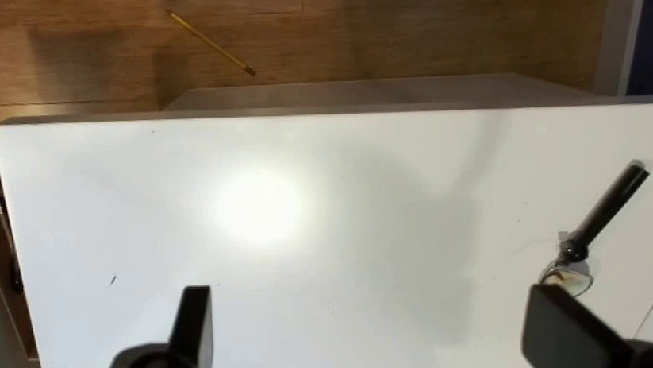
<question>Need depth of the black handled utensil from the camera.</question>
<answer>It's about 372 millimetres away.</answer>
